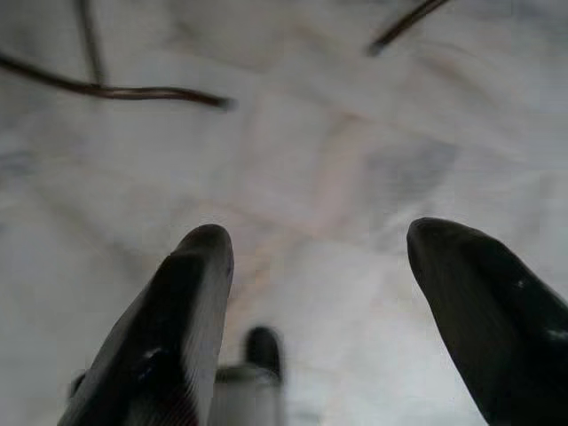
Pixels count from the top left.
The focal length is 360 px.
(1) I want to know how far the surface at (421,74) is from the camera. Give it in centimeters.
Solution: 78.5 cm
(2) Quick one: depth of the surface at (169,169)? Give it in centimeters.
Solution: 77.6 cm
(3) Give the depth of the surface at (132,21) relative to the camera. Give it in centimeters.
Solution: 83.5 cm
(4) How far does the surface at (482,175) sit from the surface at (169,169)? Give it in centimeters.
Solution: 67.5 cm
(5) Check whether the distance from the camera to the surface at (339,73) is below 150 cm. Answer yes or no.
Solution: yes
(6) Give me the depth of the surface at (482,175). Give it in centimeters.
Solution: 75.3 cm
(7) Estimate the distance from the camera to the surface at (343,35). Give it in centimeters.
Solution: 80.9 cm
